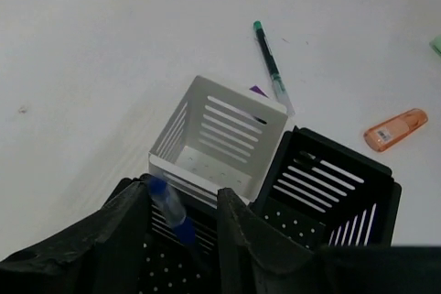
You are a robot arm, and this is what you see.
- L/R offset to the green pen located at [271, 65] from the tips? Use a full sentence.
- The left-right offset of the green pen located at [271, 65] with respect to the end effector is 9.2 centimeters to the right.
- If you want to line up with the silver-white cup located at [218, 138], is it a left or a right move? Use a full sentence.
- Horizontally, the silver-white cup located at [218, 138] is offset from the gripper to the right.
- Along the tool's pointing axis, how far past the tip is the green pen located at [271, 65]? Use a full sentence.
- For the fingertips to be even with the green pen located at [271, 65], the arm must advance 26.2 centimeters.
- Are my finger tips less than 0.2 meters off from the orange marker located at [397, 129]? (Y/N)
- N
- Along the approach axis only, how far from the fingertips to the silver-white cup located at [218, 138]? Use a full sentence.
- Moving straight along its axis, the tool tip reaches the level of the silver-white cup located at [218, 138] after 13.2 centimeters.
